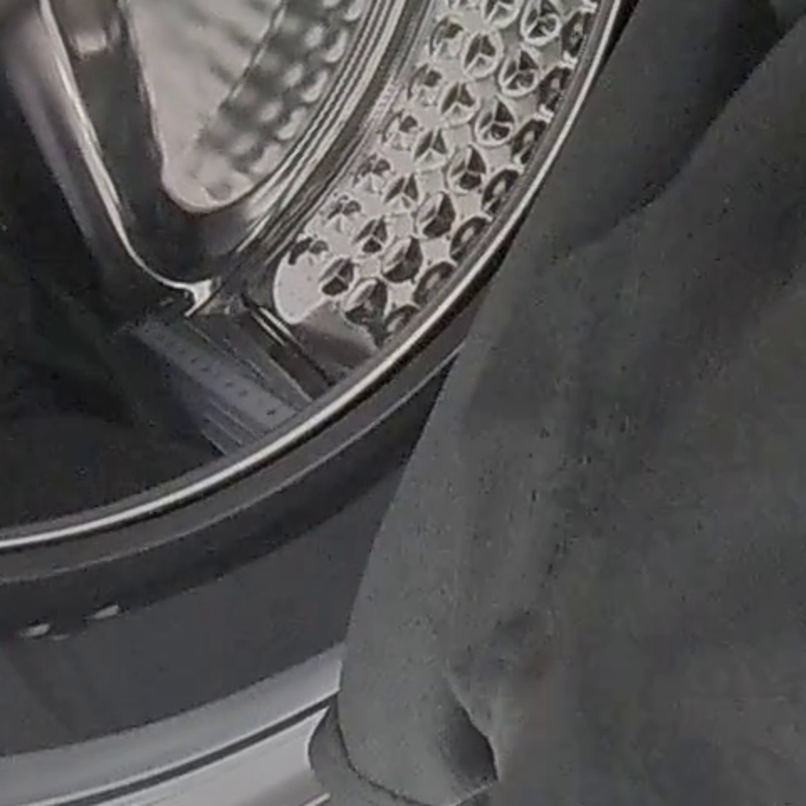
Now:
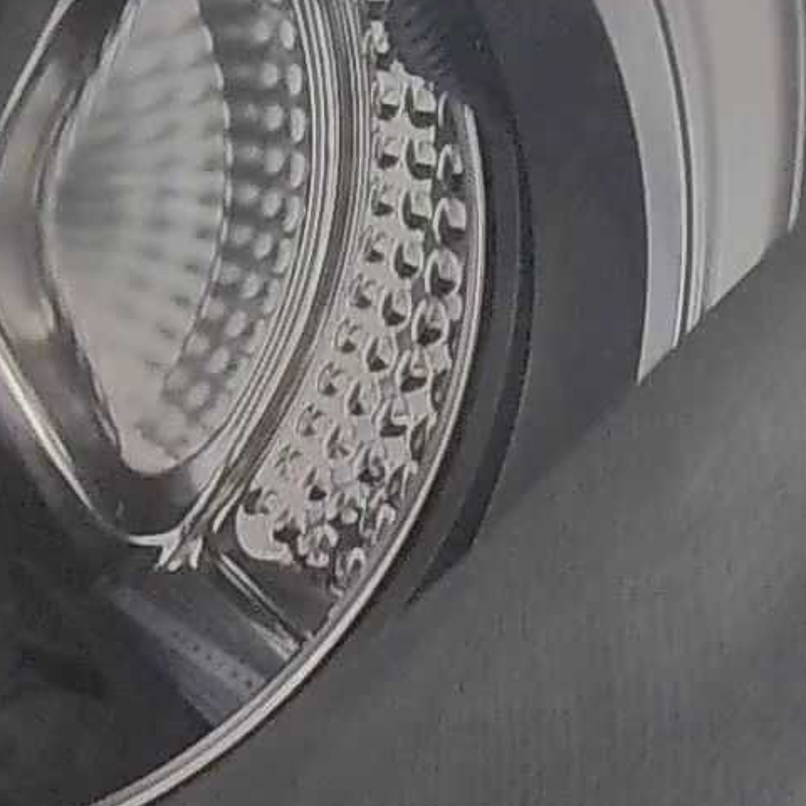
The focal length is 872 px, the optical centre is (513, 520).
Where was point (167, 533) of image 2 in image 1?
[200, 281]
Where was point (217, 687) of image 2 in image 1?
[242, 421]
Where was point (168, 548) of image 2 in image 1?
[201, 295]
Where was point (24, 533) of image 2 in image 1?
[50, 252]
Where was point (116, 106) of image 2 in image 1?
out of view
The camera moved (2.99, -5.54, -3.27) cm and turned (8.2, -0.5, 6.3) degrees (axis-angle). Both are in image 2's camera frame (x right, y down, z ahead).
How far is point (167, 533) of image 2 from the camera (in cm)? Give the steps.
Same point in image 1: (200, 281)
Lens distortion: too large to triangulate
Estimated depth ~ 51.0 cm
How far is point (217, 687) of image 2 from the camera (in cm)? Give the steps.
Same point in image 1: (242, 421)
Lens distortion: too large to triangulate
Estimated depth ~ 40.2 cm
